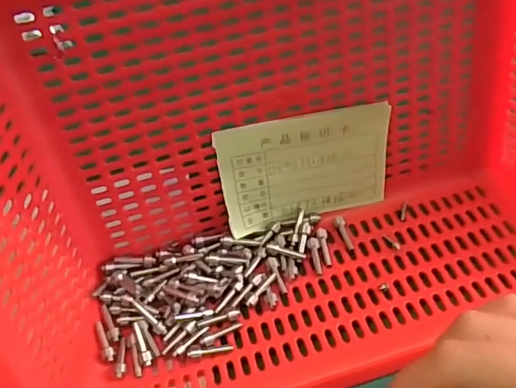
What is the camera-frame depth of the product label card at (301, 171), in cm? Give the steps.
Edges: (220, 183), (386, 148)
True span parallel to the image plane ≈ 9.5 cm
Apparent span = √((386 - 220)² + (183 - 148)²) = 170 px
Focal length ≈ 520 px
Depth = focal length · true span / apparent span = 520 · 9.5 / 170 = 29.1 cm
